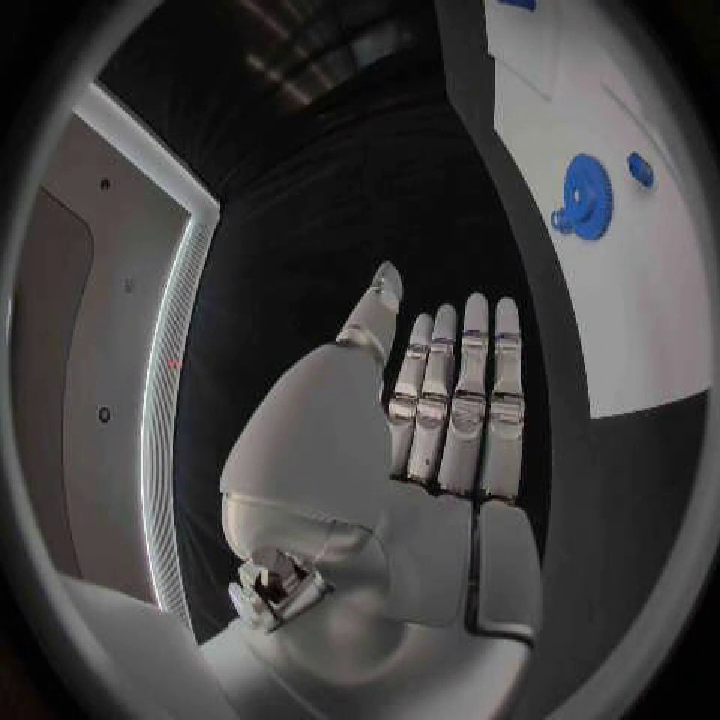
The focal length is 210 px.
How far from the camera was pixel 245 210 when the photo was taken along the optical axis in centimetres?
112.0

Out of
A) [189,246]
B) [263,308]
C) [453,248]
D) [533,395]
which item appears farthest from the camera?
[189,246]

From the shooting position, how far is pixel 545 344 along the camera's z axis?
0.223m

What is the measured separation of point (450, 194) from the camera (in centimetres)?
61.1

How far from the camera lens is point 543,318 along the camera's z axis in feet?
0.714

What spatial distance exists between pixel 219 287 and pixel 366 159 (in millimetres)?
1016

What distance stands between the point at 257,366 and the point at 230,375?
0.202m

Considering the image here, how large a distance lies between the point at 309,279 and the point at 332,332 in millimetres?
222

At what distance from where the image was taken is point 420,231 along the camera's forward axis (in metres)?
0.633

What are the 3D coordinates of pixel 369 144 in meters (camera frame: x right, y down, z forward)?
(0.037, -0.865, 0.806)

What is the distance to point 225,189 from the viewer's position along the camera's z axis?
1.242 metres

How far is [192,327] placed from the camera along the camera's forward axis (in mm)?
1114

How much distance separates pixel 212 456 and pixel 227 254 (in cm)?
98.7

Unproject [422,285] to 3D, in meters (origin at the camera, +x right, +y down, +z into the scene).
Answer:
(0.186, -0.185, 0.602)

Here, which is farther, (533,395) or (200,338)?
(200,338)

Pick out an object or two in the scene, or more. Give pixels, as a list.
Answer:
- gear (587, 197)

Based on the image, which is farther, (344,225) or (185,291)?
(185,291)

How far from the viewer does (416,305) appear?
1.962 feet
